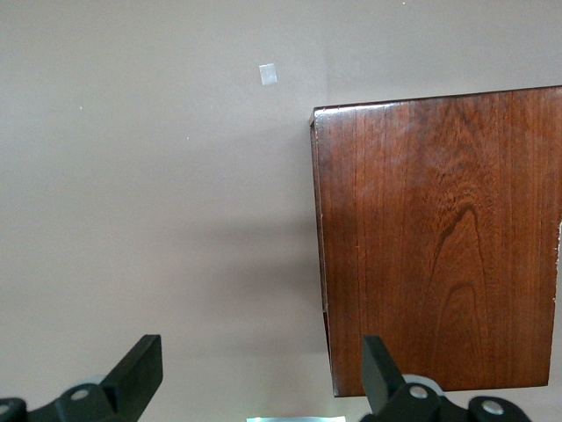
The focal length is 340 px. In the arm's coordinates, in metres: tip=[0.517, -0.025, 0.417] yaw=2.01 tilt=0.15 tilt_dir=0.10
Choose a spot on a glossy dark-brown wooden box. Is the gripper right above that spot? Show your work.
Glossy dark-brown wooden box: at (437, 191)
Spot straight below the gripper: (290, 193)
Error right in the image: about 0.162 m
Error up in the image: about 0.037 m
Image right, in the arm's axes = (cos(yaw), sin(yaw)) = (cos(2.01), sin(2.01)) = (-0.425, 0.905)
Image up, in the arm's axes = (-sin(yaw), cos(yaw)) = (-0.905, -0.425)
Move = error right * image right + error up * image up = 0.162 * (-0.425, 0.905) + 0.037 * (-0.905, -0.425) = (-0.102, 0.131) m
New position = tip + move = (0.517, -0.025) + (-0.102, 0.131) = (0.415, 0.106) m
Length of the move = sqrt((-0.102)^2 + 0.131^2) = 0.166 m
Lined up (within 0.02 m)? 0.166 >= 0.02, so no
